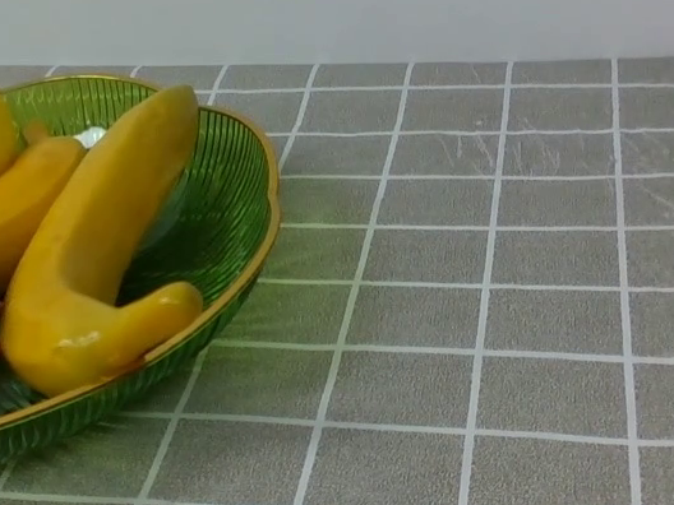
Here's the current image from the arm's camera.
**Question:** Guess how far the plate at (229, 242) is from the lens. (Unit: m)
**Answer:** Around 0.436 m.

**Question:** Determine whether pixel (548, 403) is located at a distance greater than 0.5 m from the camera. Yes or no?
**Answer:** No.

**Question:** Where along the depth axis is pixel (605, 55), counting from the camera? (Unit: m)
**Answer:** 0.597 m.

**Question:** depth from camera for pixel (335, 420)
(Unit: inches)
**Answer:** Its depth is about 14.7 in.

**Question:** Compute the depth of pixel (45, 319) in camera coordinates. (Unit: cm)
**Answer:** 35.7 cm.

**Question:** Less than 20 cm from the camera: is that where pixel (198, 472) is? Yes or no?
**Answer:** No.

